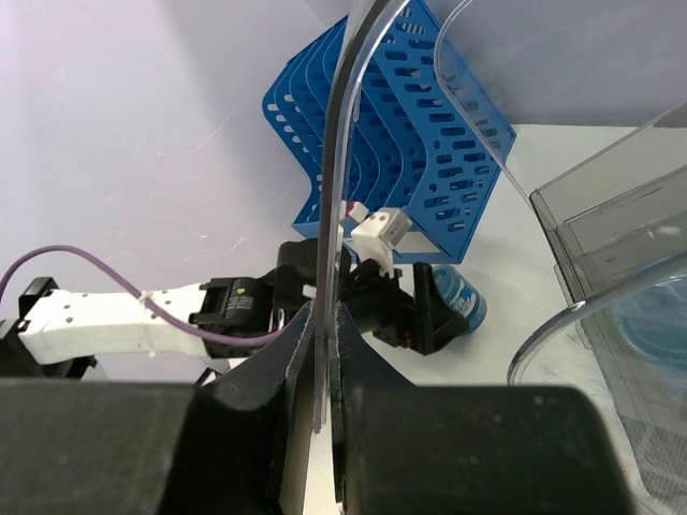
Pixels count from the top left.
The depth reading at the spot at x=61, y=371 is 0.455 m.
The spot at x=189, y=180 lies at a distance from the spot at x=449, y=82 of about 0.525 m.
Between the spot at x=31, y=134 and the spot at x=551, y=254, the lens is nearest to the spot at x=551, y=254.
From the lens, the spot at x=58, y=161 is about 0.735 m away.
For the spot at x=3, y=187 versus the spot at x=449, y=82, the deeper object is the spot at x=3, y=187.
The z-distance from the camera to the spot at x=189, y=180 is 0.838 m.
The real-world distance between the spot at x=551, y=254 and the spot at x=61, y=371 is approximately 0.578 m.
